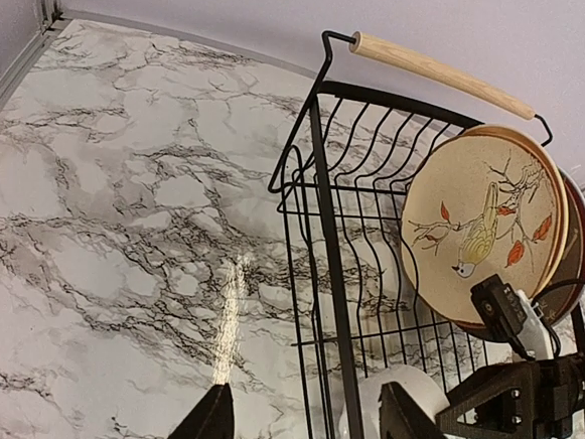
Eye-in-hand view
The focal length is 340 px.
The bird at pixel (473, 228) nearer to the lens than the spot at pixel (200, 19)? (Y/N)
Y
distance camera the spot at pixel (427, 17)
0.391 m
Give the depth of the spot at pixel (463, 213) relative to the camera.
0.317 m
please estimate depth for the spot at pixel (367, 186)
0.435 m
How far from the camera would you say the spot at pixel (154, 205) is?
0.330 m
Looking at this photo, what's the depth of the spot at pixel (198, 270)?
0.320 m
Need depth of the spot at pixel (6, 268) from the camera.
0.249 m
